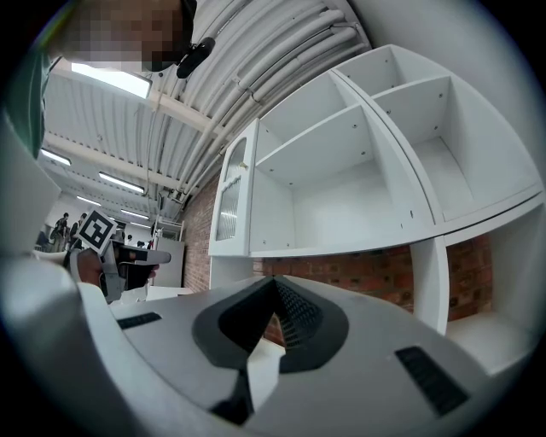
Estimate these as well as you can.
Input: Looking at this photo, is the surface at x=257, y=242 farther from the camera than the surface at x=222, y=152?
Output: No.
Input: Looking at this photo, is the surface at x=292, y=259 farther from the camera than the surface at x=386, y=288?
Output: Yes.
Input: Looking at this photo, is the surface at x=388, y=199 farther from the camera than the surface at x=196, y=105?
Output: No.
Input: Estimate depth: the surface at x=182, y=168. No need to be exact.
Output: It's about 233cm away.
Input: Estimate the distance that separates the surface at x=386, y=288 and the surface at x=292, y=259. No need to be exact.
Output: That's roughly 42cm.
